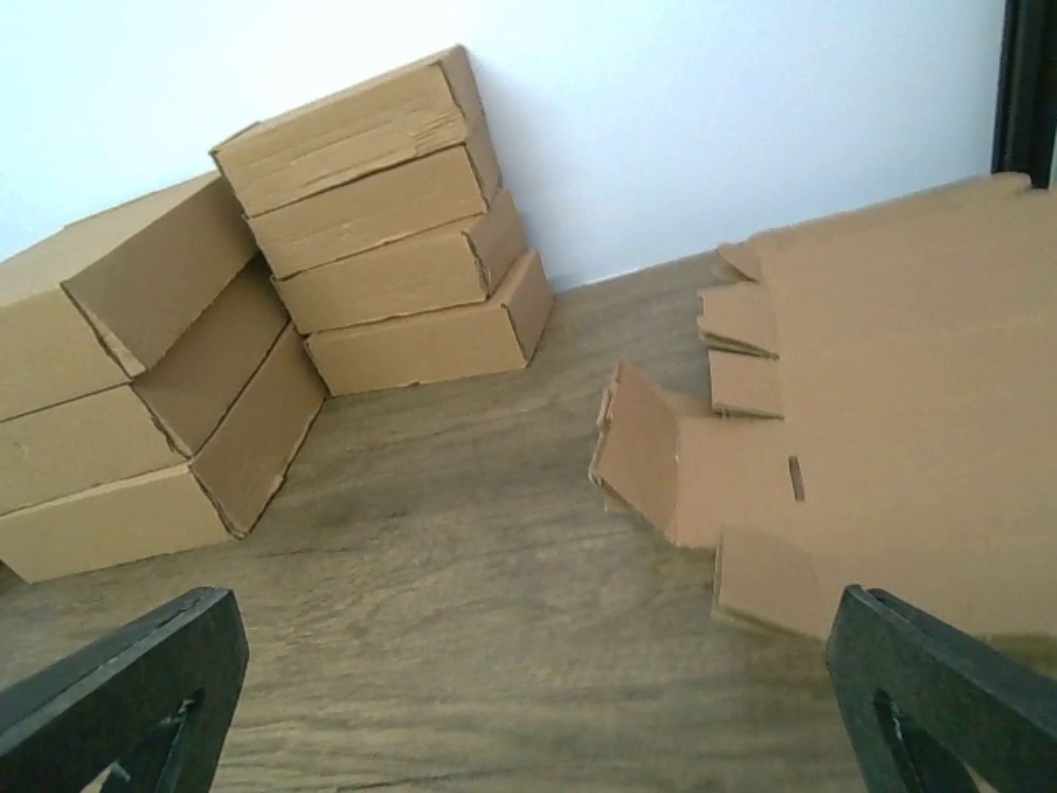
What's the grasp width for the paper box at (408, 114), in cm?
roughly 5.6 centimeters
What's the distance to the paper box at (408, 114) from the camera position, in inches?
It's about 17.2 inches away.
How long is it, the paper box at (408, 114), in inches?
I'd say 7.5 inches.
